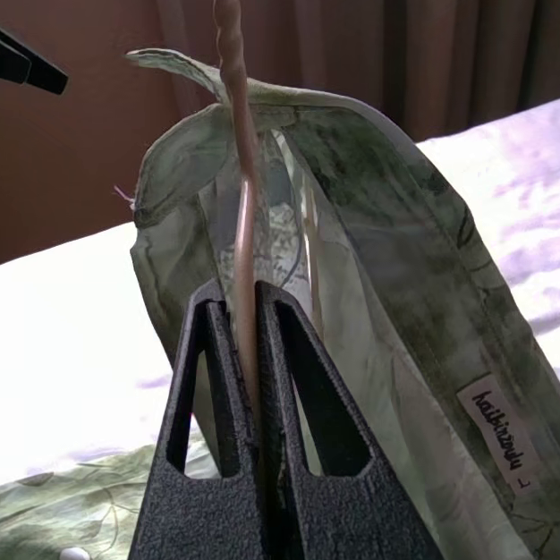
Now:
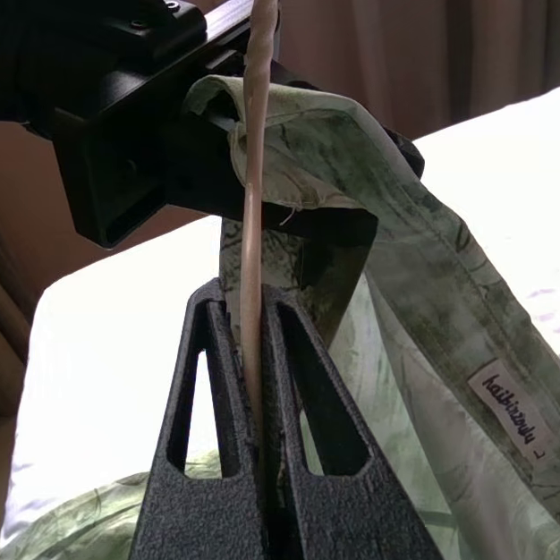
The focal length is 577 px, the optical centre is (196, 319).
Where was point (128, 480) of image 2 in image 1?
[29, 481]
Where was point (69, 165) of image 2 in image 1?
moved
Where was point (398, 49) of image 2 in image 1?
[338, 76]
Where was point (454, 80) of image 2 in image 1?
[389, 112]
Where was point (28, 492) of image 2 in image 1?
out of view
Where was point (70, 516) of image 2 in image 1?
out of view
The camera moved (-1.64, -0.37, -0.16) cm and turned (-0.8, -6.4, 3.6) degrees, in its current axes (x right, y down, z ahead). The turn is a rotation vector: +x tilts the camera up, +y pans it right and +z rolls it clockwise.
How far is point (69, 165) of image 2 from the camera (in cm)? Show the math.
Same point in image 1: it moved, so can't triangulate
Depth by eye ≈ 19.6 cm
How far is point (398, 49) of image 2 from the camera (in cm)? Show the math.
Same point in image 1: (338, 76)
Lens distortion: small
Without the rotation = (338, 76) rotated by (0.8, 6.4, -3.6) degrees = (393, 47)
Disparity in x = 393 - 398 = -5 px, too small to triangulate
Depth by eye ≈ 156.7 cm
